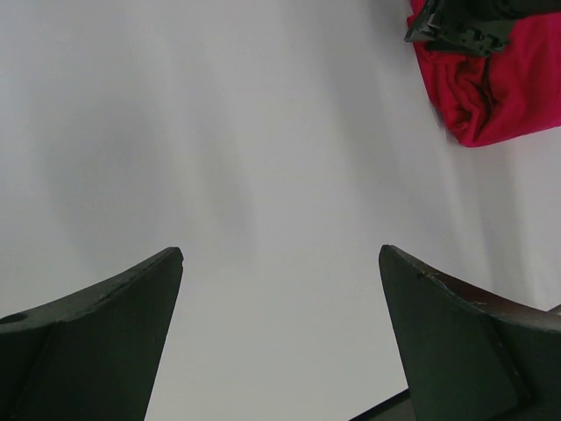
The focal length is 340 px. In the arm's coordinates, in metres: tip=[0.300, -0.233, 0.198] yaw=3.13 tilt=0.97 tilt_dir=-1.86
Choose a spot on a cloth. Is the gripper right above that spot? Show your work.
Cloth: at (501, 96)
Where the gripper would land: (206, 239)
Gap right in the image ≈ 0.333 m
Gap up in the image ≈ 0.163 m
Image right, in the arm's axes = (cos(yaw), sin(yaw)) = (cos(3.13), sin(3.13)) = (-1.000, 0.012)
Image up, in the arm's axes = (-sin(yaw), cos(yaw)) = (-0.012, -1.000)
Move = gap right * image right + gap up * image up = 0.333 * (-1.000, 0.012) + 0.163 * (-0.012, -1.000) = (-0.335, -0.159) m
Target = tip + move = (0.300, -0.233) + (-0.335, -0.159) = (-0.035, -0.392) m
Length of the move = sqrt((-0.335)^2 + (-0.159)^2) = 0.371 m
Lined up (within 0.02 m)? 0.371 >= 0.02, so no
